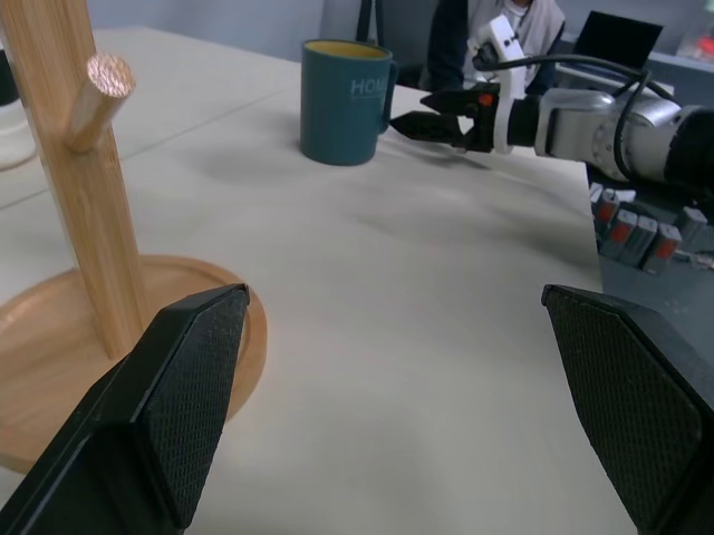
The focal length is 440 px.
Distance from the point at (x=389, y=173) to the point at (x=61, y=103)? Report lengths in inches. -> 12.4 in
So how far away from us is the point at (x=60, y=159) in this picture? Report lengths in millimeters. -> 141 mm
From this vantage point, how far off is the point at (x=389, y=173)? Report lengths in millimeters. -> 422 mm
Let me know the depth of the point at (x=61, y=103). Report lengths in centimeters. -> 13.4 cm
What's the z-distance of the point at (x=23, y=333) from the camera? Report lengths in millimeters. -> 200 mm
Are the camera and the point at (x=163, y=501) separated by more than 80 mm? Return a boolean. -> false
